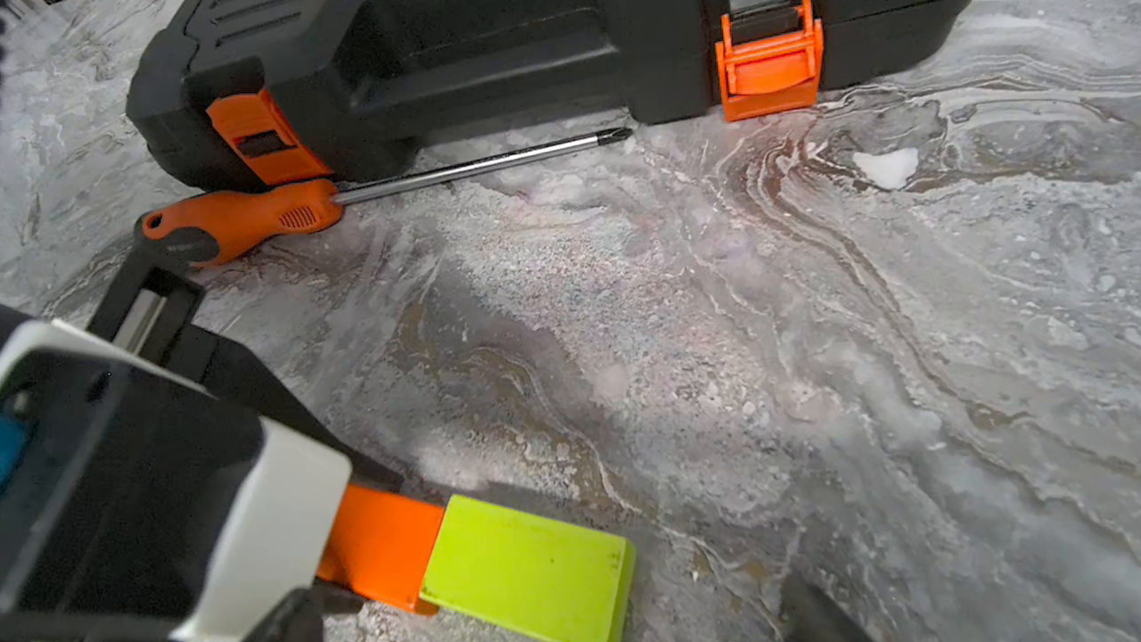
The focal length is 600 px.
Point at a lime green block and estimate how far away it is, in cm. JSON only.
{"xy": [533, 573], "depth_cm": 17.3}
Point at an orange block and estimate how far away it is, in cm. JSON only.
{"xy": [384, 532], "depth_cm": 19.4}
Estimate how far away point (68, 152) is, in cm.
44.9
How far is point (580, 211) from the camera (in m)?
0.26
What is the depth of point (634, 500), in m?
0.19
